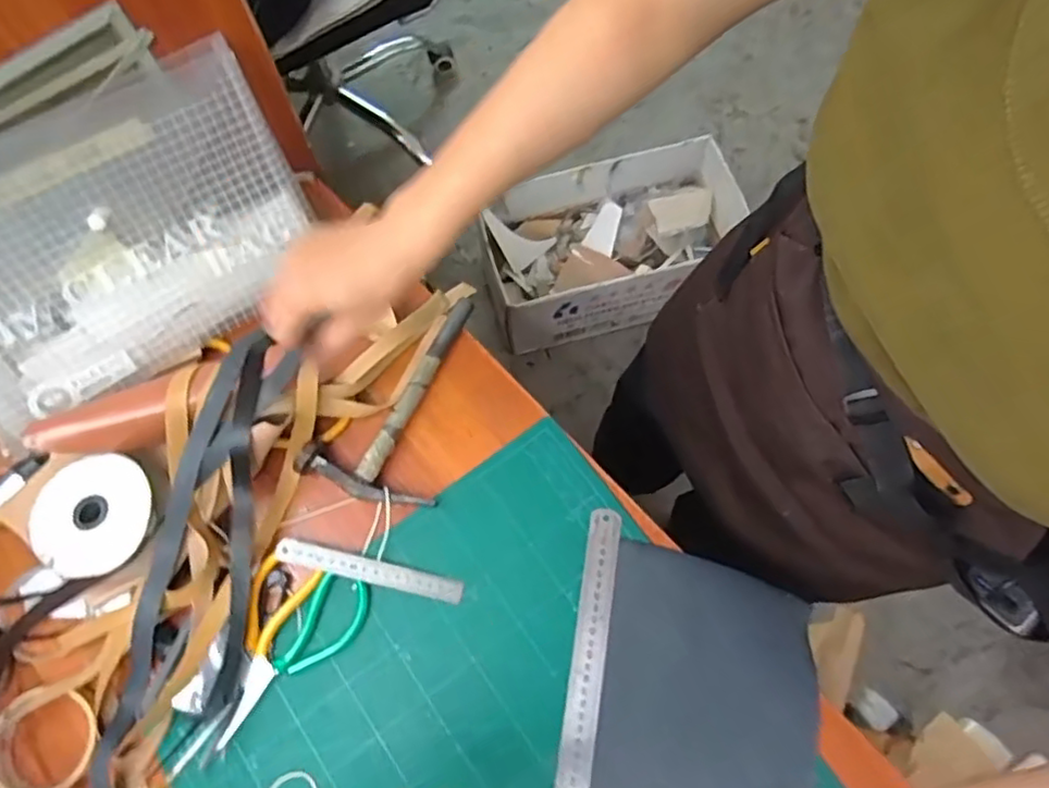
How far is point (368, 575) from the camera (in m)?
0.604
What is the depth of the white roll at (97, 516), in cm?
56.8
